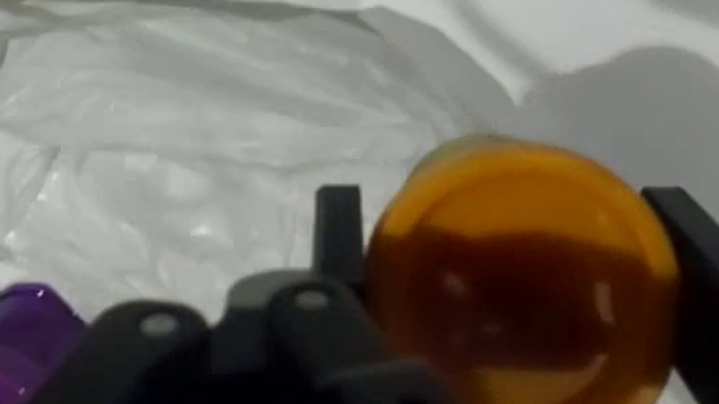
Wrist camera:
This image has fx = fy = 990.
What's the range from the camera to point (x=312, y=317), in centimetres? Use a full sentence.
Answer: Along the camera's viewing axis, point (x=312, y=317) is 12 cm out.
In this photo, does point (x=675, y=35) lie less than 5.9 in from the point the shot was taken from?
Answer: no
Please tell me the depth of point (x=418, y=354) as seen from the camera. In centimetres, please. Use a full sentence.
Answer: In camera coordinates, point (x=418, y=354) has a depth of 15 cm.
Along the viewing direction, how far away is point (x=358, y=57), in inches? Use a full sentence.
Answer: From where the picture was taken, point (x=358, y=57) is about 11 in away.
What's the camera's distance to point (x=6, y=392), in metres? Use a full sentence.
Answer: From the lens, point (x=6, y=392) is about 0.35 m away.
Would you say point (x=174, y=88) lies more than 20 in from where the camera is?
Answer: no
